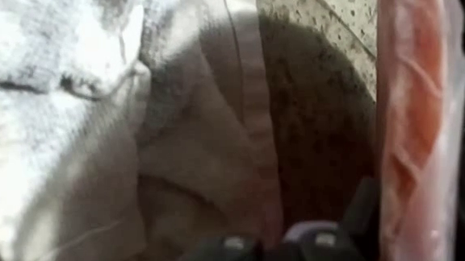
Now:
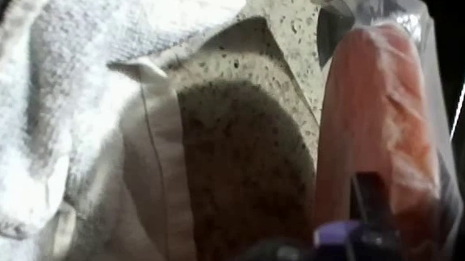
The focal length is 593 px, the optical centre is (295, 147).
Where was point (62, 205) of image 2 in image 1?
[137, 64]
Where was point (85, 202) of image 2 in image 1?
[161, 62]
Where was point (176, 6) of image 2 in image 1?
out of view
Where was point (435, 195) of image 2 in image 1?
moved
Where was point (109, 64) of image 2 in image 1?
out of view
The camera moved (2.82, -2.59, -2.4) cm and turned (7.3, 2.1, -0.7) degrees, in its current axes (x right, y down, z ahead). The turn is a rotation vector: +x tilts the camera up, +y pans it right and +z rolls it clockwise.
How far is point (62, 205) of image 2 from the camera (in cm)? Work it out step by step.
Same point in image 1: (137, 64)
Lens distortion: small
With the camera's turn undone = (137, 64) rotated by (-7.3, -2.1, 0.7) degrees = (116, 138)
Shift in y = 138 - 205 = -67 px
Pixels from centre = 138 - 147 = -9 px
Depth = (focal length * move down - pixels from centre * move ahead) / shift = (593 * (-2.59) - (-9) * (-2.4)) / (-67) = (-1535.87 - 21.6) / (-67) = -1557.47 / (-67) = 23.2 cm
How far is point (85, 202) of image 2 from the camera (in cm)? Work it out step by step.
Same point in image 1: (161, 62)
Lens distortion: small
With the camera's turn undone = (161, 62) rotated by (-7.3, -2.1, 0.7) degrees = (140, 136)
Shift in y = 136 - 202 = -66 px
Pixels from centre = 136 - 147 = -11 px
Depth = (focal length * move down - pixels from centre * move ahead) / shift = (593 * (-2.59) - (-11) * (-2.4)) / (-66) = (-1535.87 - 26.4) / (-66) = -1562.27 / (-66) = 23.7 cm
